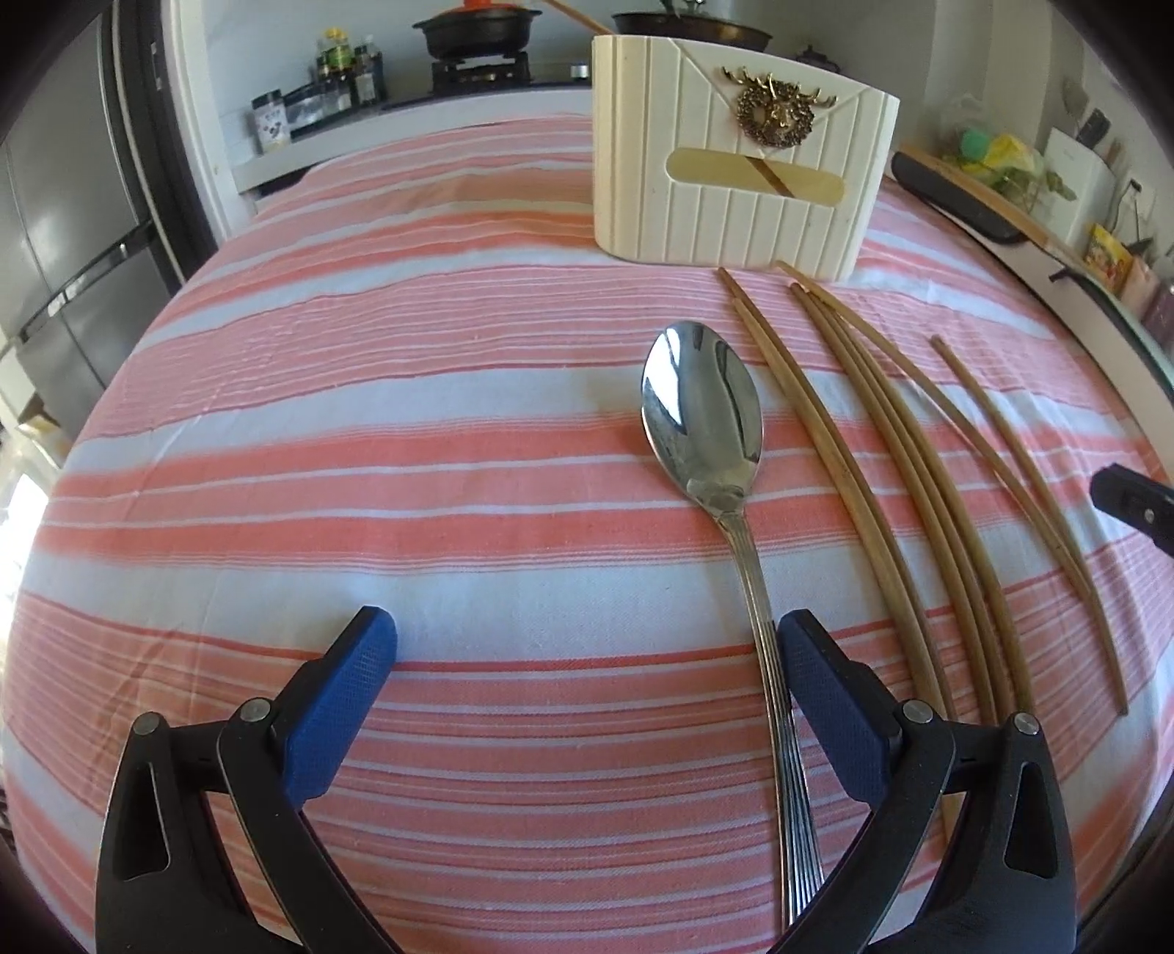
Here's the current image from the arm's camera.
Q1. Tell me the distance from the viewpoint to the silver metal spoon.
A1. Its depth is about 13.2 cm.

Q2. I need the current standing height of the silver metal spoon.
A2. It's 2.2 cm tall.

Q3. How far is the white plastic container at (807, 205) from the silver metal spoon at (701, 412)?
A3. It comes to 15.3 cm.

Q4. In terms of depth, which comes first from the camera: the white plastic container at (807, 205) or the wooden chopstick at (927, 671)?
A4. The wooden chopstick is closer to the camera.

